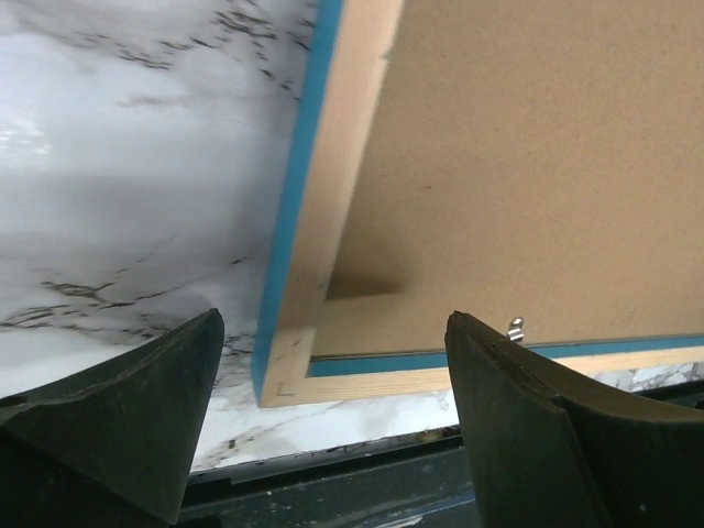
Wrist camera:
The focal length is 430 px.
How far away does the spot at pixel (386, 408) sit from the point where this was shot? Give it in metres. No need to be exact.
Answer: 0.22
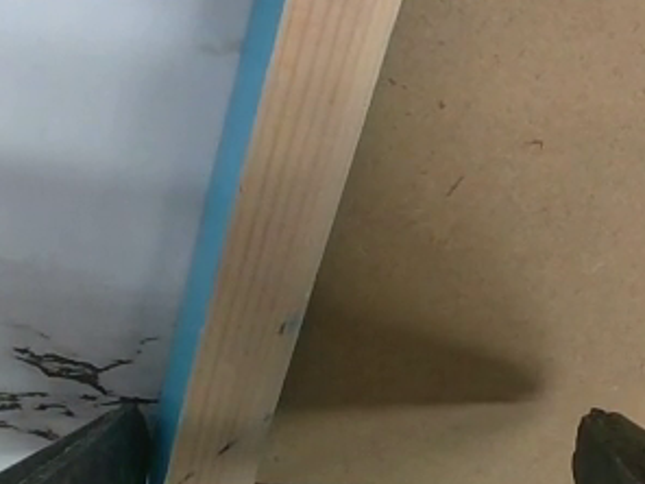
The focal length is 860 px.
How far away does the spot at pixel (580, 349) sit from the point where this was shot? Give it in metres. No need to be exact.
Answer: 0.16
